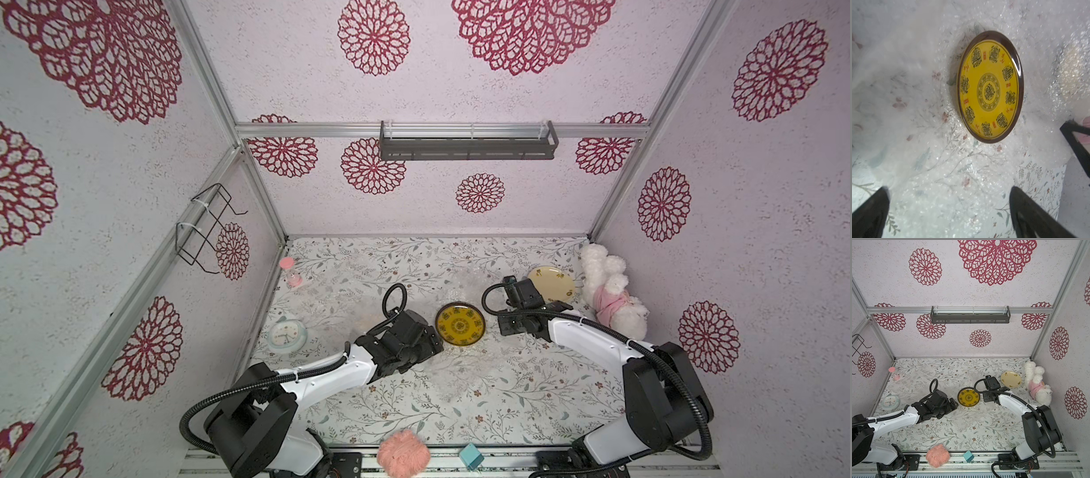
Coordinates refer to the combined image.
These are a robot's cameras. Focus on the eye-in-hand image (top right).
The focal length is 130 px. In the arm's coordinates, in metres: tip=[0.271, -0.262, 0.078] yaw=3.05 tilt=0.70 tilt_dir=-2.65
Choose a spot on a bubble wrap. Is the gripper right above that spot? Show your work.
Bubble wrap: pixel (934, 165)
Spot straight below the gripper: (915, 160)
Error right in the picture ≈ 0.023 m
Error up in the picture ≈ -0.012 m
Picture right, in the arm's axes = (cos(yaw), sin(yaw)) = (cos(3.05), sin(3.05)) = (-0.996, 0.091)
Picture up, in the arm's axes = (-sin(yaw), cos(yaw)) = (-0.091, -0.996)
Move = error right * picture right + error up * picture up = 0.023 * (-0.996, 0.091) + (-0.012) * (-0.091, -0.996) = (-0.022, 0.014) m
Target = tip + move = (0.271, -0.262) + (-0.022, 0.014) = (0.249, -0.248) m
Length of the move = sqrt((-0.022)^2 + 0.014^2) = 0.026 m
Lined up (within 0.02 m)? 0.026 >= 0.02, so no
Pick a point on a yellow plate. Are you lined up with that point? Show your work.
Yellow plate: pixel (990, 86)
Spot straight below the gripper: (915, 160)
Error right in the picture ≈ 0.118 m
Error up in the picture ≈ 0.082 m
Picture right, in the arm's axes = (cos(yaw), sin(yaw)) = (cos(3.05), sin(3.05)) = (-0.996, 0.091)
Picture up, in the arm's axes = (-sin(yaw), cos(yaw)) = (-0.091, -0.996)
Move = error right * picture right + error up * picture up = 0.118 * (-0.996, 0.091) + 0.082 * (-0.091, -0.996) = (-0.125, -0.071) m
Target = tip + move = (0.271, -0.262) + (-0.125, -0.071) = (0.146, -0.333) m
Length of the move = sqrt((-0.125)^2 + (-0.071)^2) = 0.144 m
Lined up (within 0.02 m)? 0.144 >= 0.02, so no
